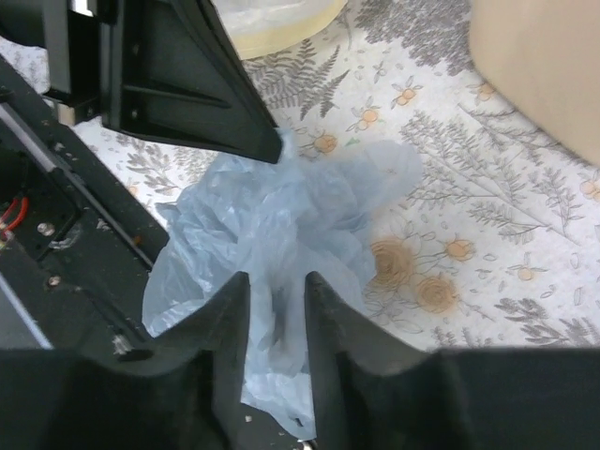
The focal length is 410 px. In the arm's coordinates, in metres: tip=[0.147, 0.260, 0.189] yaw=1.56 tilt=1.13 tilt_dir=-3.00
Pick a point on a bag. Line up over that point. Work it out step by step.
Bag: pixel (270, 220)
Spot straight below the gripper: (350, 303)
Offset right in the picture: about -0.015 m
Offset up in the picture: about 0.033 m
Picture right, in the arm's axes = (cos(yaw), sin(yaw)) = (cos(1.56), sin(1.56)) = (0.011, 1.000)
Picture up, in the arm's axes = (-sin(yaw), cos(yaw)) = (-1.000, 0.011)
Move = offset right * picture right + offset up * picture up = -0.015 * (0.011, 1.000) + 0.033 * (-1.000, 0.011) = (-0.033, -0.015) m
Target = tip + move = (0.147, 0.260) + (-0.033, -0.015) = (0.114, 0.245) m
Length of the move = sqrt((-0.033)^2 + (-0.015)^2) = 0.036 m
Lined up before the move (within 0.02 m)? 0.036 >= 0.02, so no
